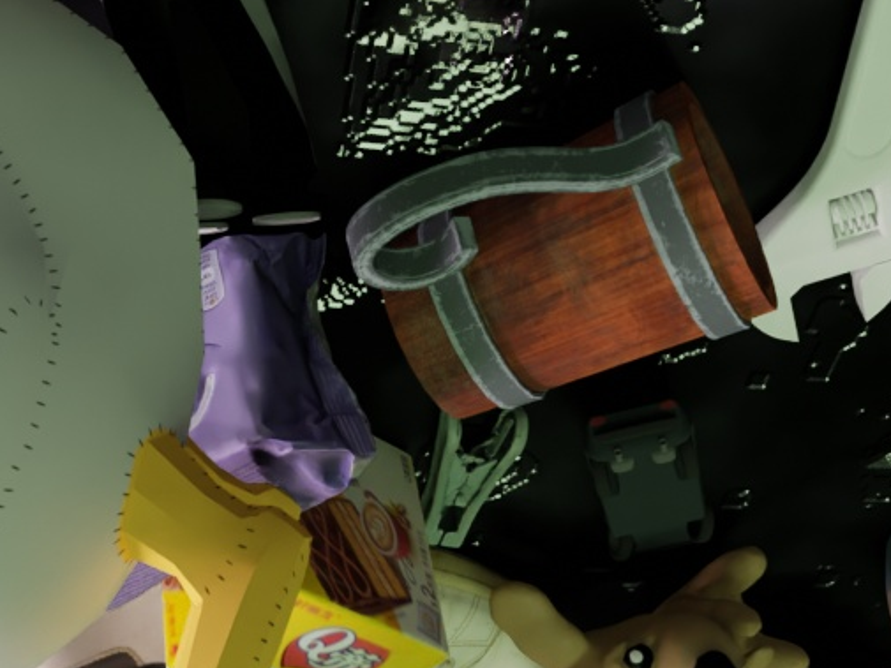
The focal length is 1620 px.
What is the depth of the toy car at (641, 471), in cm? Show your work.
Endpoints: (632, 409), (663, 548)
Physical span: about 5.7 cm
Span in pixels = sqrt((663 - 632)^2 + (548 - 409)^2) = 142 px
Depth = focal length * physical span / span in pixels = 1620 * 5.7 / 142 = 65.0 cm
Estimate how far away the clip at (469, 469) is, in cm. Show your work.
Endpoints: (522, 409), (431, 543)
Physical span: about 6.5 cm
Span in pixels = sqrt((522 - 431)^2 + (543 - 409)^2) = 162 px
Depth = focal length * physical span / span in pixels = 1620 * 6.5 / 162 = 65.0 cm
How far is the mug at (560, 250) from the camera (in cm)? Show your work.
Endpoints: (388, 318), (742, 195)
Physical span: about 12.0 cm
Span in pixels = sqrt((742 - 388)^2 + (318 - 195)^2) = 375 px
Depth = focal length * physical span / span in pixels = 1620 * 12.0 / 375 = 51.8 cm
